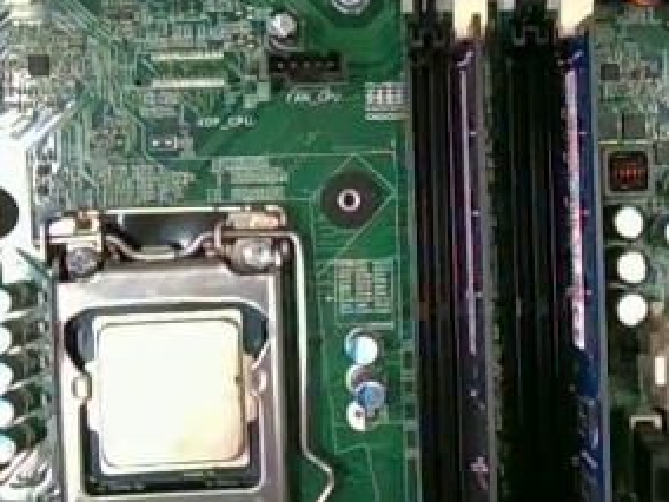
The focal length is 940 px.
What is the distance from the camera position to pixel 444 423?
19.5 cm

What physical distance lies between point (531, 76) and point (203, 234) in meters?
0.074

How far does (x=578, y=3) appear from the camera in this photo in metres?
0.174

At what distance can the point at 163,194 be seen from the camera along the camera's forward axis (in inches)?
7.89

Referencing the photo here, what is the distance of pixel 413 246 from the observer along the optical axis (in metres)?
0.196

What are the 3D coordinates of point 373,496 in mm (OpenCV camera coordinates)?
(9, 52, 201)

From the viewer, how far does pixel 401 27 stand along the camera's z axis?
0.196 metres

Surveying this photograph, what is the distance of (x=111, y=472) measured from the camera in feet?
0.650

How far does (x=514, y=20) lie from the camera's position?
187 mm

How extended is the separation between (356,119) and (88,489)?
0.094 metres

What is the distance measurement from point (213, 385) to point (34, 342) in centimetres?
3.8

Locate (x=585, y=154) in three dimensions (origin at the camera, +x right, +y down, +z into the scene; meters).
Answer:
(0.048, -0.018, 0.173)

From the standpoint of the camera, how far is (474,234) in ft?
0.624

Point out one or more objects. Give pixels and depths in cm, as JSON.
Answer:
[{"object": "processor socket", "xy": [177, 397], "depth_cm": 19.6}]

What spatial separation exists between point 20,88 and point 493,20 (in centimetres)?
9.9
